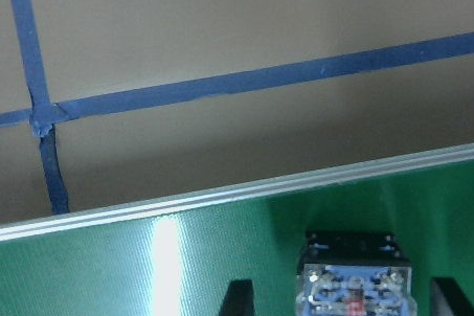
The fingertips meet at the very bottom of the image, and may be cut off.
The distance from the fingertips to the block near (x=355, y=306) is 5 millimeters.
